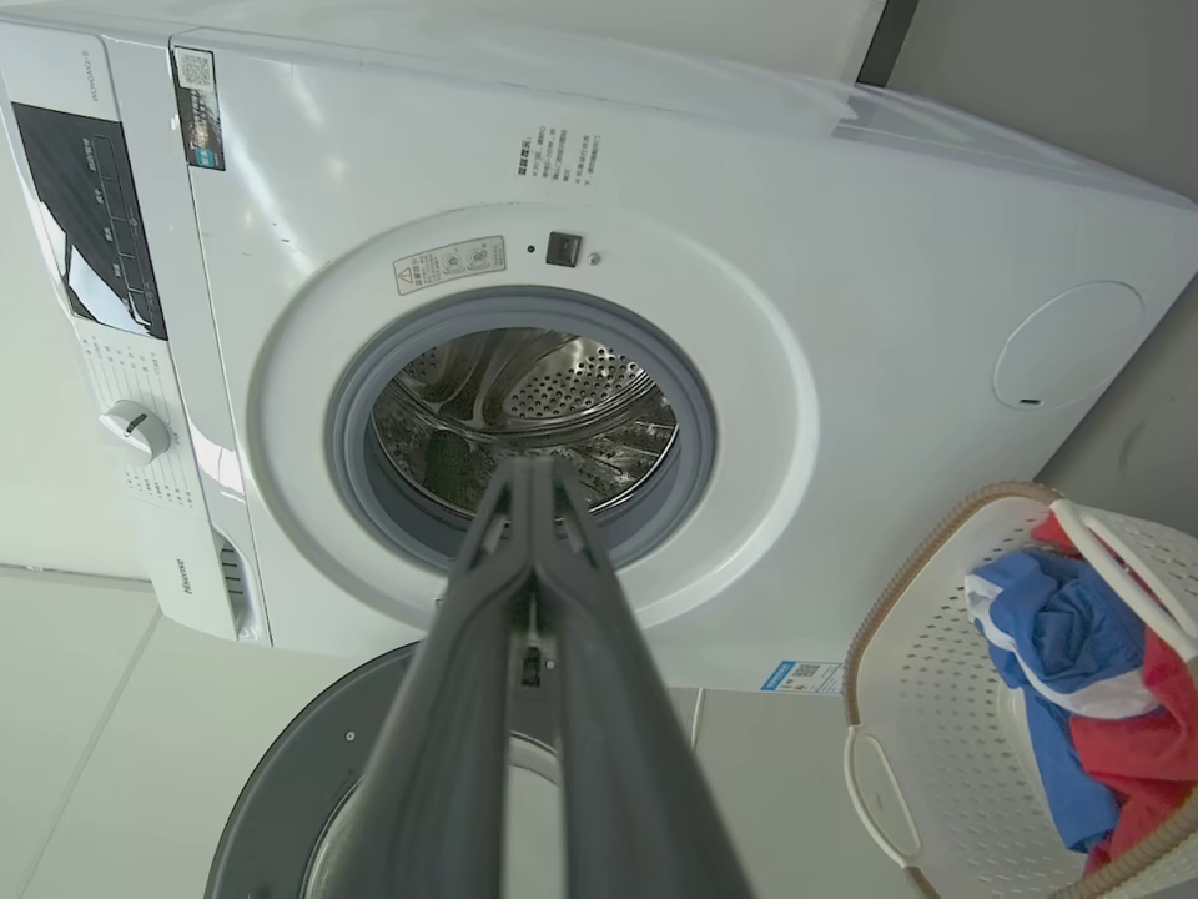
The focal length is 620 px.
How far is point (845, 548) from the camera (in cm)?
58.2
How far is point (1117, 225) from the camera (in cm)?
39.3
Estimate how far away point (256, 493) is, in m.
0.544
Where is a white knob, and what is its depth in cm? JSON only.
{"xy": [131, 428], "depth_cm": 50.1}
